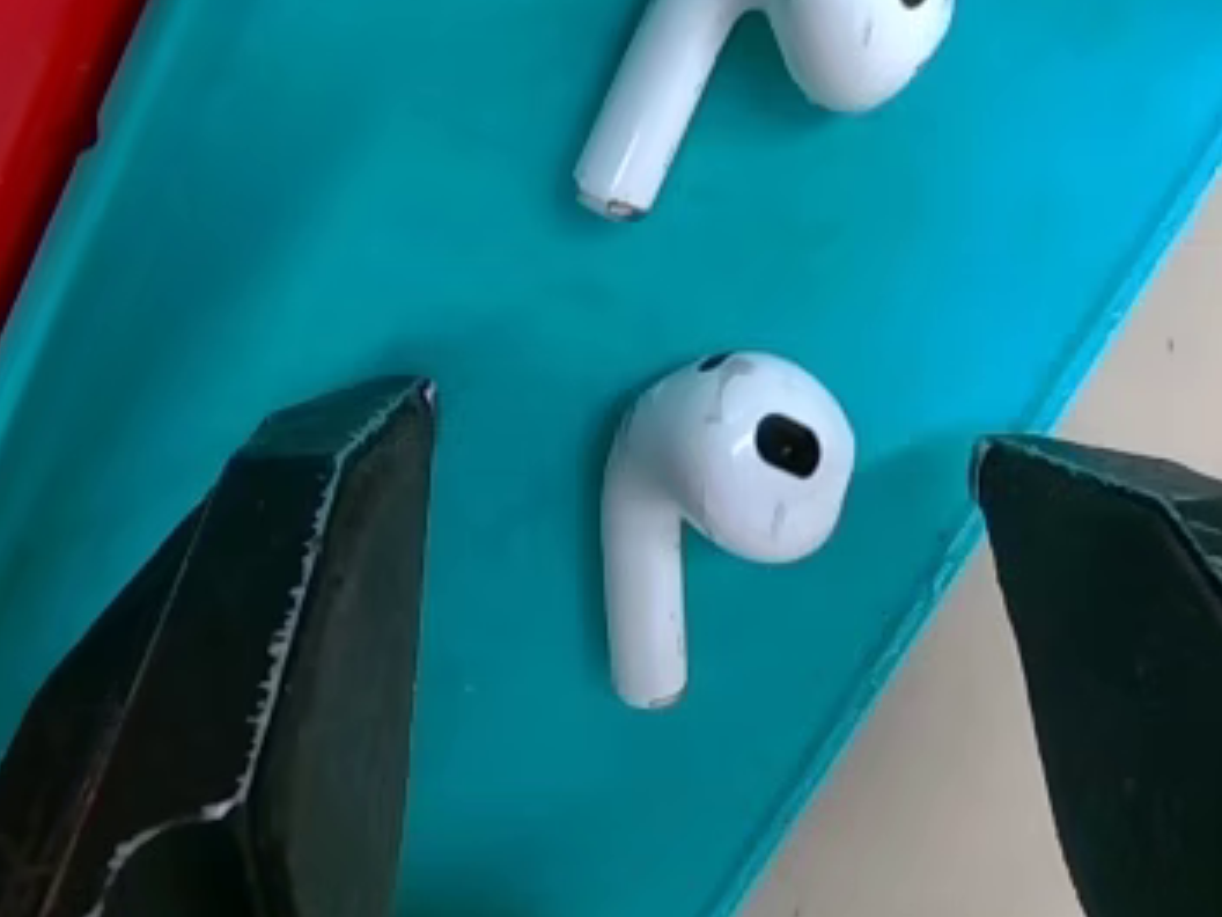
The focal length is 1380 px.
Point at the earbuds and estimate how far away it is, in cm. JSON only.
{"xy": [720, 488], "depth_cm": 9.6}
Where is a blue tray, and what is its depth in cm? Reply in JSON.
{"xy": [428, 147], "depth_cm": 9.6}
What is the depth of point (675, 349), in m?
0.103
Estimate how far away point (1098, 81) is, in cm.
10.2
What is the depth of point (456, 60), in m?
0.095
